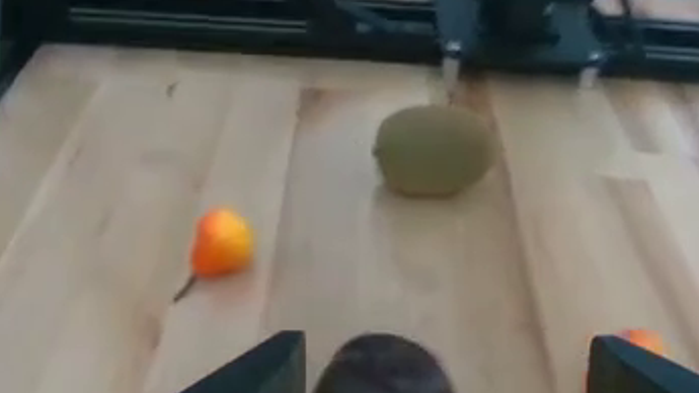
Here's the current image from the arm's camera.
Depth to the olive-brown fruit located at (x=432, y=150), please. 37.6 cm
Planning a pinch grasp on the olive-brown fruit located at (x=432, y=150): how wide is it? 7.0 cm
